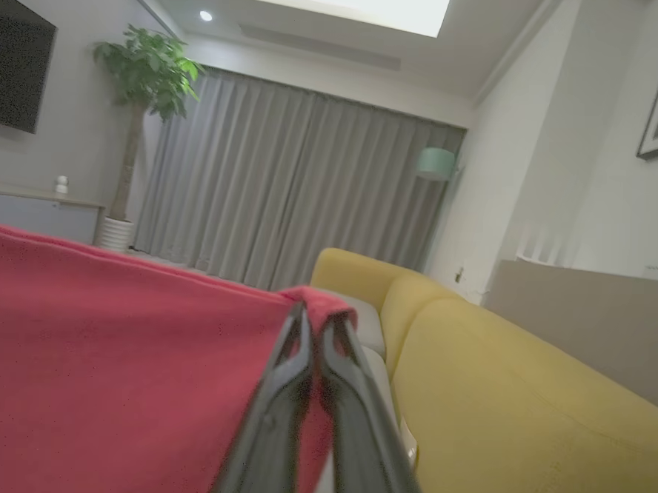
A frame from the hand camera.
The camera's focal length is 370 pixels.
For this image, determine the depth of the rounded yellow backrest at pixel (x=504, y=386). 0.63 metres.
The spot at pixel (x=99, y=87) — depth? 2.94 metres.
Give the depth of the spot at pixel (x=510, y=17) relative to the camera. 2.45 metres.
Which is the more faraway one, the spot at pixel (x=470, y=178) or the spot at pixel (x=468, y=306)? The spot at pixel (x=470, y=178).
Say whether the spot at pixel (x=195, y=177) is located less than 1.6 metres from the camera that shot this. Nope.
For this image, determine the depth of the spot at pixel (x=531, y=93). 2.01 metres.
